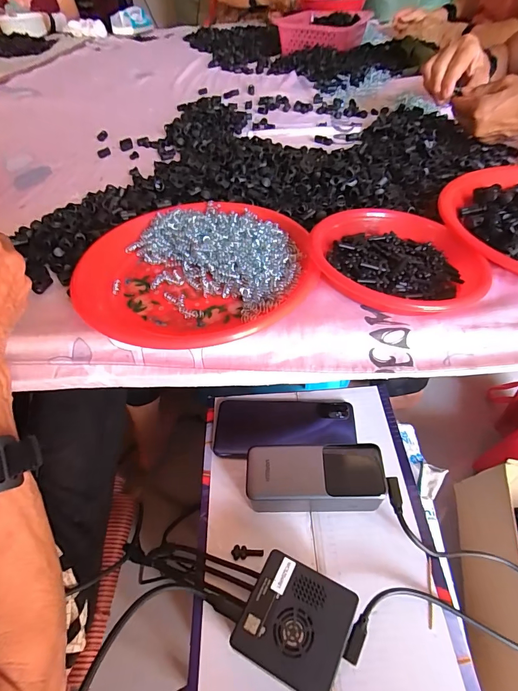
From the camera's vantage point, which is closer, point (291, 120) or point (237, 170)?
point (237, 170)

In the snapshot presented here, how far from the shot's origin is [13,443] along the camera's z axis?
0.818 feet

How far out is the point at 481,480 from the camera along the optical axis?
0.579m

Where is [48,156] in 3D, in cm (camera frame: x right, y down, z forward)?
(-33.2, -29.6, 61.0)

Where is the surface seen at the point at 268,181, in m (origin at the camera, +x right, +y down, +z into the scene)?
(0.013, -0.210, 0.484)

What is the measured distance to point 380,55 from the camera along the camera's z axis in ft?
3.159

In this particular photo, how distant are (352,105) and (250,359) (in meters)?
0.669

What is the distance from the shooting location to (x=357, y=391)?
452 millimetres

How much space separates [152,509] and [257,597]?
31.3cm

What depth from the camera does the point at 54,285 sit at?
0.382 metres

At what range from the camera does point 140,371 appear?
0.320 m

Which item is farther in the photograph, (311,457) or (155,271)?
(155,271)

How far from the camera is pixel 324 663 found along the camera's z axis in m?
0.243

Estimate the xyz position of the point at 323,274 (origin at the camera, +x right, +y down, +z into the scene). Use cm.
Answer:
(5.7, -6.1, 32.1)

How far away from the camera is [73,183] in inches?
22.36

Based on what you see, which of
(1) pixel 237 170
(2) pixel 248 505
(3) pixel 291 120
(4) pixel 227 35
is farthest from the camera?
(4) pixel 227 35

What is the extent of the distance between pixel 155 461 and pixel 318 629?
59.1 cm

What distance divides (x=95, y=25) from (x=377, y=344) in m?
1.739

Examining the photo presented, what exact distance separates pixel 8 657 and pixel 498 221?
541mm

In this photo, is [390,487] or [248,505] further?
[248,505]

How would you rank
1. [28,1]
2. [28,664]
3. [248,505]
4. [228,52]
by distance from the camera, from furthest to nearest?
1. [28,1]
2. [228,52]
3. [248,505]
4. [28,664]

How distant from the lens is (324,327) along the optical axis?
311mm

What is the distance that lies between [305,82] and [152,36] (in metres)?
0.904
